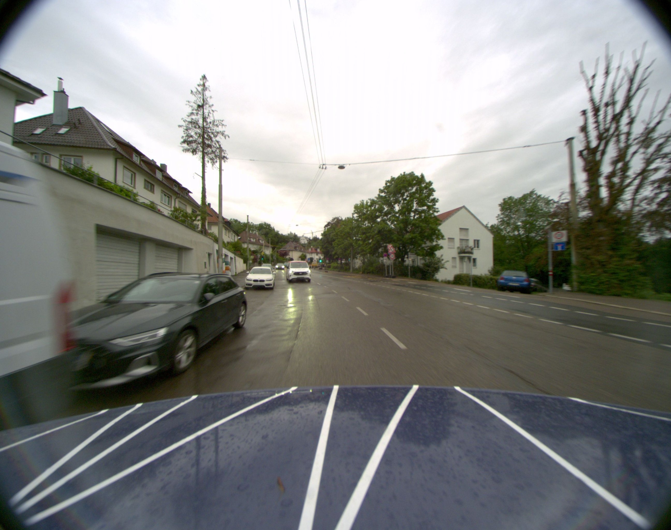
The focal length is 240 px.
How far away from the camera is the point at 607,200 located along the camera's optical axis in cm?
1259

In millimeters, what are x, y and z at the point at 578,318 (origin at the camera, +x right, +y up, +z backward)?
(7176, -1501, -7001)

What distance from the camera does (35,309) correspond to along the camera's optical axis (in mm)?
1725

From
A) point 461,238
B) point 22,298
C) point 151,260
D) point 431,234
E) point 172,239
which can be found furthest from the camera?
point 461,238

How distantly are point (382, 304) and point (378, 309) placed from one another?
1.14m

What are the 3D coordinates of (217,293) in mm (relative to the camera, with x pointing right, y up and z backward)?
(-2680, -584, -5272)

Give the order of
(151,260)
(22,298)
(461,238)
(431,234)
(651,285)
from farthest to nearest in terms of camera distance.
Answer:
1. (461,238)
2. (431,234)
3. (651,285)
4. (151,260)
5. (22,298)

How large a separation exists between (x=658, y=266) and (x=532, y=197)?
101ft

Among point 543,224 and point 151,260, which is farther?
point 543,224

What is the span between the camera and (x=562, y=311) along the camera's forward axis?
8.09 m

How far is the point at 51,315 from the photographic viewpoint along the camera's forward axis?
1.74 metres

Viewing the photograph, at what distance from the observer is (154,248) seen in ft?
35.2

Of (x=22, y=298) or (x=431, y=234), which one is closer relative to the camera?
(x=22, y=298)

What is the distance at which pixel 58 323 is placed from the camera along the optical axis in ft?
5.77

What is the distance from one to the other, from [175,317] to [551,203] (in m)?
48.7

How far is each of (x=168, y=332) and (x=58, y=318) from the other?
1.80 meters

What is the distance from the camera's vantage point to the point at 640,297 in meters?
10.4

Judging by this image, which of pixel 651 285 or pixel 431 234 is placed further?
pixel 431 234

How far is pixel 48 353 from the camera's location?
1.75 m

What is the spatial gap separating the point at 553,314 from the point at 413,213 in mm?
21523

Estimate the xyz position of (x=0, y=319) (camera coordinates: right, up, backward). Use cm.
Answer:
(-222, -34, -155)

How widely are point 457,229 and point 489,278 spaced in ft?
27.0

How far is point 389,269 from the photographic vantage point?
91.6 ft
